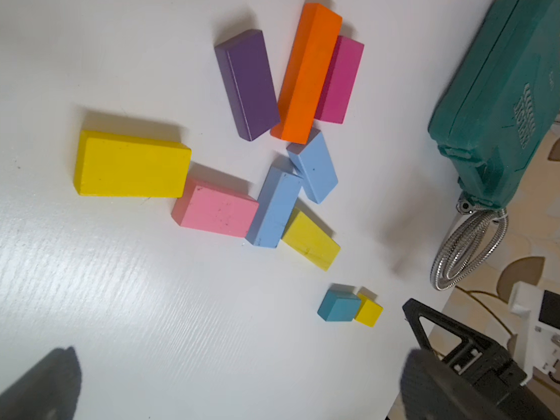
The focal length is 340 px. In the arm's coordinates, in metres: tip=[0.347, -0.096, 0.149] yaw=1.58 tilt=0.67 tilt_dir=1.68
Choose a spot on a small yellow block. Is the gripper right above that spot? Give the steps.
Small yellow block: pixel (123, 166)
Where the gripper would land: (97, 194)
Gap right in the picture ≈ 0.011 m
Gap up in the picture ≈ 0.018 m
Picture right, in the arm's axes = (cos(yaw), sin(yaw)) = (cos(1.58), sin(1.58)) = (-0.009, 1.000)
Picture up, in the arm's axes = (-sin(yaw), cos(yaw)) = (-1.000, -0.009)
Move = gap right * picture right + gap up * picture up = 0.011 * (-0.009, 1.000) + 0.018 * (-1.000, -0.009) = (-0.018, 0.011) m
Goal = tip + move = (0.347, -0.096) + (-0.018, 0.011) = (0.329, -0.085) m
Length of the move = sqrt((-0.018)^2 + 0.011^2) = 0.021 m
Lined up (within 0.02 m)? 0.021 >= 0.02, so no
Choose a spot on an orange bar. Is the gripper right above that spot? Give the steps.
Orange bar: pixel (320, 23)
Where the gripper would land: (97, 194)
Gap right in the picture ≈ 0.155 m
Gap up in the picture ≈ 0.083 m
Picture right, in the arm's axes = (cos(yaw), sin(yaw)) = (cos(1.58), sin(1.58)) = (-0.009, 1.000)
Picture up, in the arm's axes = (-sin(yaw), cos(yaw)) = (-1.000, -0.009)
Move = gap right * picture right + gap up * picture up = 0.155 * (-0.009, 1.000) + 0.083 * (-1.000, -0.009) = (-0.084, 0.154) m
Goal = tip + move = (0.347, -0.096) + (-0.084, 0.154) = (0.263, 0.058) m
Length of the move = sqrt((-0.084)^2 + 0.154^2) = 0.175 m
Lined up (within 0.02 m)? 0.175 >= 0.02, so no
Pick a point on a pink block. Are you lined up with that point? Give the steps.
Pink block: pixel (344, 67)
Where the gripper would land: (97, 194)
Gap right in the picture ≈ 0.183 m
Gap up in the picture ≈ 0.053 m
Picture right, in the arm's axes = (cos(yaw), sin(yaw)) = (cos(1.58), sin(1.58)) = (-0.009, 1.000)
Picture up, in the arm's axes = (-sin(yaw), cos(yaw)) = (-1.000, -0.009)
Move = gap right * picture right + gap up * picture up = 0.183 * (-0.009, 1.000) + 0.053 * (-1.000, -0.009) = (-0.055, 0.183) m
Goal = tip + move = (0.347, -0.096) + (-0.055, 0.183) = (0.292, 0.087) m
Length of the move = sqrt((-0.055)^2 + 0.183^2) = 0.191 m
Lined up (within 0.02 m)? 0.191 >= 0.02, so no
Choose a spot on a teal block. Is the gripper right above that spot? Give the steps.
Teal block: pixel (340, 304)
Where the gripper would land: (97, 194)
Gap right in the picture ≈ 0.228 m
Gap up in the picture ≈ -0.191 m
Picture right, in the arm's axes = (cos(yaw), sin(yaw)) = (cos(1.58), sin(1.58)) = (-0.009, 1.000)
Picture up, in the arm's axes = (-sin(yaw), cos(yaw)) = (-1.000, -0.009)
Move = gap right * picture right + gap up * picture up = 0.228 * (-0.009, 1.000) + (-0.191) * (-1.000, -0.009) = (0.189, 0.230) m
Goal = tip + move = (0.347, -0.096) + (0.189, 0.230) = (0.536, 0.134) m
Length of the move = sqrt(0.189^2 + 0.230^2) = 0.298 m
Lined up (within 0.02 m)? 0.298 >= 0.02, so no
